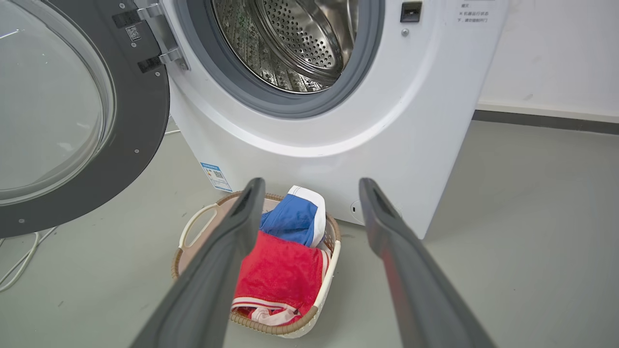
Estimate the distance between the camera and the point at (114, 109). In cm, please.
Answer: 39.0 centimeters or so.
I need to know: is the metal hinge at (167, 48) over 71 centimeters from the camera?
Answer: no
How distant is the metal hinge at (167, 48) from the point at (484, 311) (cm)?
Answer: 78.1 centimeters or so.
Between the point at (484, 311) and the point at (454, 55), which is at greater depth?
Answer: Probably the point at (484, 311).
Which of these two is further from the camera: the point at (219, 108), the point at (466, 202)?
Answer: I'd go with the point at (466, 202).
